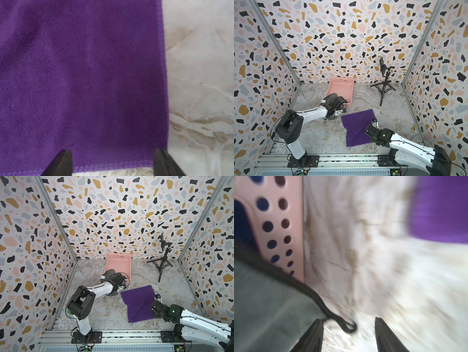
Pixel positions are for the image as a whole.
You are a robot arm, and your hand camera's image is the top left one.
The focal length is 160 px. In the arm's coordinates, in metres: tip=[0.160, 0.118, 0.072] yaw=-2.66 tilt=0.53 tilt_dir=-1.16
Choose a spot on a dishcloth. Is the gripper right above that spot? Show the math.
Dishcloth: pixel (22, 45)
Going straight down, the gripper lands at: (112, 124)
Offset right in the image ≈ -0.082 m
Offset up in the image ≈ 0.069 m
Image right, in the arm's axes = (cos(yaw), sin(yaw)) = (cos(-2.66), sin(-2.66)) = (-0.886, -0.463)
Image up, in the arm's axes = (-sin(yaw), cos(yaw)) = (0.463, -0.886)
Move = offset right * image right + offset up * image up = -0.082 * (-0.886, -0.463) + 0.069 * (0.463, -0.886) = (0.105, -0.023) m
Goal = tip + move = (0.160, 0.118) + (0.105, -0.023) = (0.265, 0.095) m
Distance to move = sqrt(0.105^2 + (-0.023)^2) = 0.107 m
Lined up (within 0.02 m)? 0.107 >= 0.02, so no
